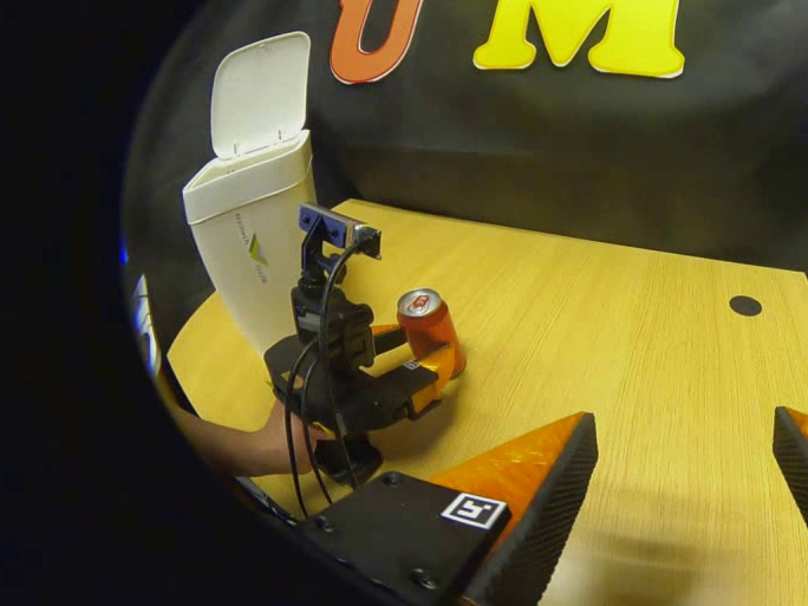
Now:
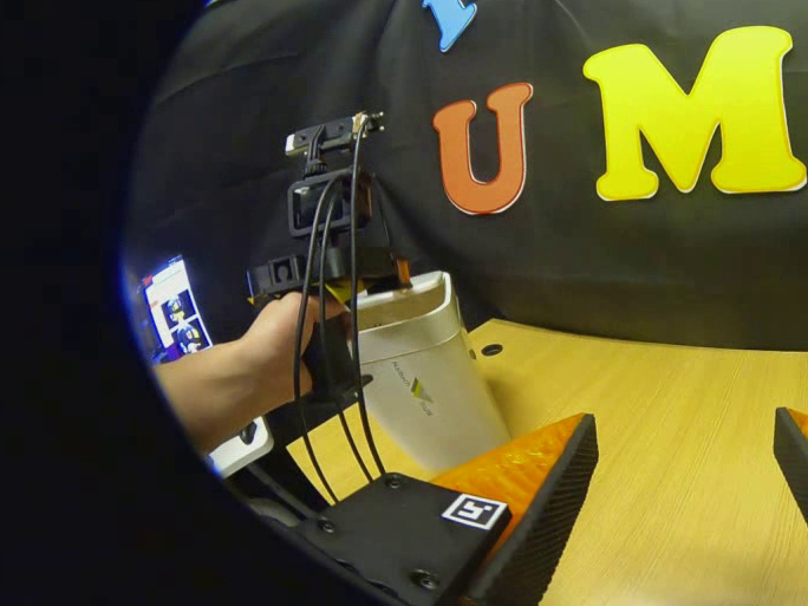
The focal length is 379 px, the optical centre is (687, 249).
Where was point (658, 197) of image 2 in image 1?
[532, 69]
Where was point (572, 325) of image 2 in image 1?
[425, 208]
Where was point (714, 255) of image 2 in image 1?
[573, 136]
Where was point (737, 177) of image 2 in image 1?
[614, 57]
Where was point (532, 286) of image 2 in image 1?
[393, 163]
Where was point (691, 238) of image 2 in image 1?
[556, 115]
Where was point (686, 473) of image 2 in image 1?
[518, 355]
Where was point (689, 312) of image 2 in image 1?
[540, 196]
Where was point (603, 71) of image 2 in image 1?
out of view
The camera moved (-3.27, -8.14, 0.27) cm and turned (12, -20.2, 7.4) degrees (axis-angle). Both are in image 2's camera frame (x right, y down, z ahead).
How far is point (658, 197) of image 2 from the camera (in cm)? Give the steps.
Same point in image 1: (532, 69)
Lens distortion: too large to triangulate
Depth by eye ~ 63.0 cm
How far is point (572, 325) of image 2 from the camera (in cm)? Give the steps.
Same point in image 1: (425, 208)
Lens distortion: too large to triangulate
Depth by eye ~ 82.0 cm
